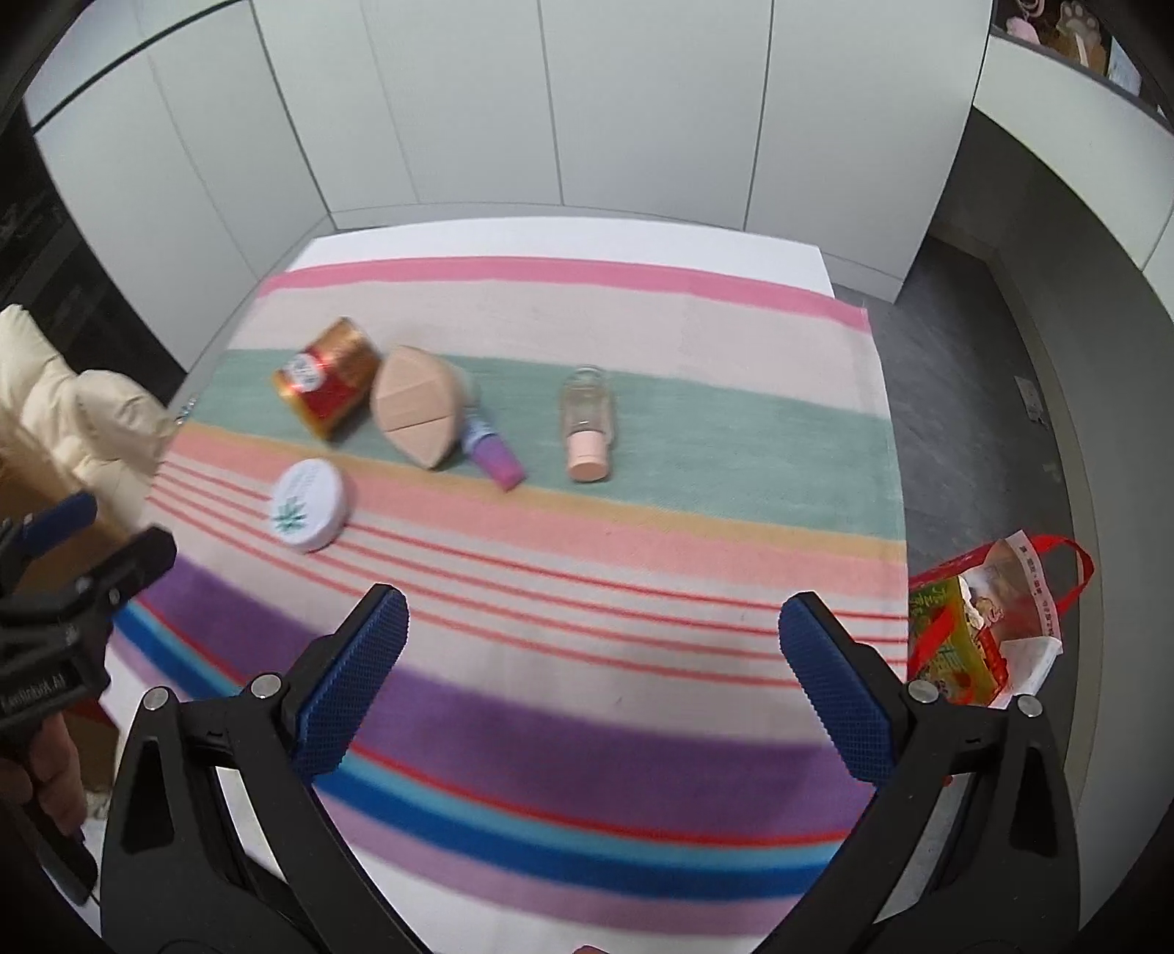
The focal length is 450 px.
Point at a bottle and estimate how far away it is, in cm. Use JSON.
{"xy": [587, 425], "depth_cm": 23.2}
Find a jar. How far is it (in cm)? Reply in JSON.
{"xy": [326, 376], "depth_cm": 23.2}
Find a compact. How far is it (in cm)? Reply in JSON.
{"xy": [307, 505], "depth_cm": 22.5}
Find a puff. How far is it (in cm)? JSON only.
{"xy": [416, 409], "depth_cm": 23.0}
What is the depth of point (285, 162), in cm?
95.6
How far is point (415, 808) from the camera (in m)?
0.159
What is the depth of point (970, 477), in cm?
69.6
